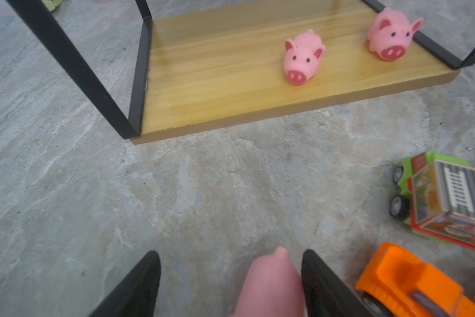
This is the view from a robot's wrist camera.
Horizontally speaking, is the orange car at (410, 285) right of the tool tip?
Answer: yes
